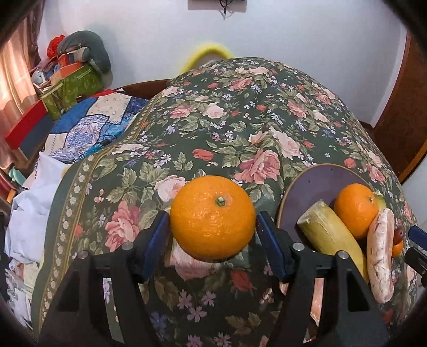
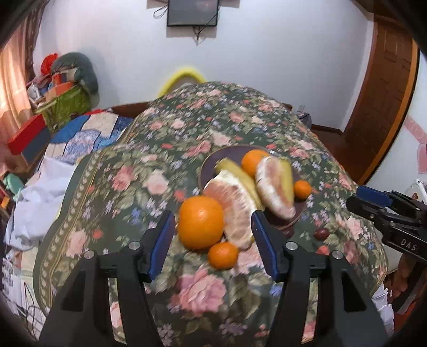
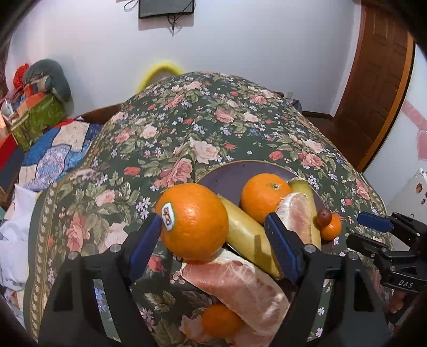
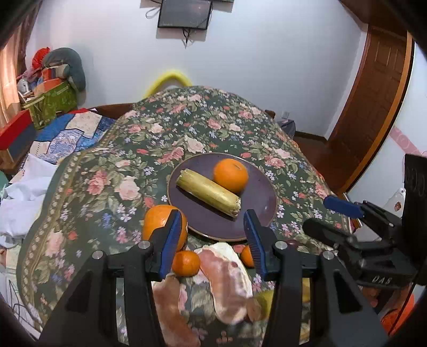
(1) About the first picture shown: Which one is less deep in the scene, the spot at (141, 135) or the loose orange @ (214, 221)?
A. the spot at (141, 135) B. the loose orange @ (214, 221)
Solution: B.
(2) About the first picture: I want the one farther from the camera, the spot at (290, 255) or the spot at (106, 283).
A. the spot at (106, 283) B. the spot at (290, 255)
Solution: A.
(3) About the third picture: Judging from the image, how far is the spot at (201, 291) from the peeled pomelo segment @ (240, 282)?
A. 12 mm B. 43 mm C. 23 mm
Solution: B.
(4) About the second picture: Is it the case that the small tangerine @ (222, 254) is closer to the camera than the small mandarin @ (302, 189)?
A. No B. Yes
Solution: B.
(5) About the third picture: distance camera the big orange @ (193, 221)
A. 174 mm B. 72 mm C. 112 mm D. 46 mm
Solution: C.
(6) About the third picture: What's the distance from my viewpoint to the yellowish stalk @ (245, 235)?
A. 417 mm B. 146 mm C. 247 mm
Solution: B.
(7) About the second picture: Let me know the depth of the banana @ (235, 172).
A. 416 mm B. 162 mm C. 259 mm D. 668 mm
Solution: C.
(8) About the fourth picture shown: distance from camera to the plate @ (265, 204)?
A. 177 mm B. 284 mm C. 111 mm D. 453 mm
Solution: B.
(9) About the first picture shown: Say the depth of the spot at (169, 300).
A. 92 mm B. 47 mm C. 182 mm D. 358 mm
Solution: A.
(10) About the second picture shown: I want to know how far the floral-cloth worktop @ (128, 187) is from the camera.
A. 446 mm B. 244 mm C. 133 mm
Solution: B.
